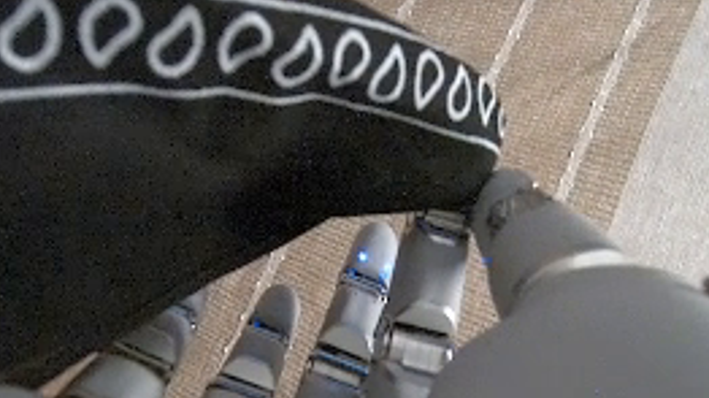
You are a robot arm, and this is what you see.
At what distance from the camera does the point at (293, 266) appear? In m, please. 0.539 m.
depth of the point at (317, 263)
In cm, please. 54.1 cm.
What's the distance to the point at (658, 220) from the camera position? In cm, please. 57.9 cm.
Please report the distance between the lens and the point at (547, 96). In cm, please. 62.8 cm.
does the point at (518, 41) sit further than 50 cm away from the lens Yes.
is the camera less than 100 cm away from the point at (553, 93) Yes.
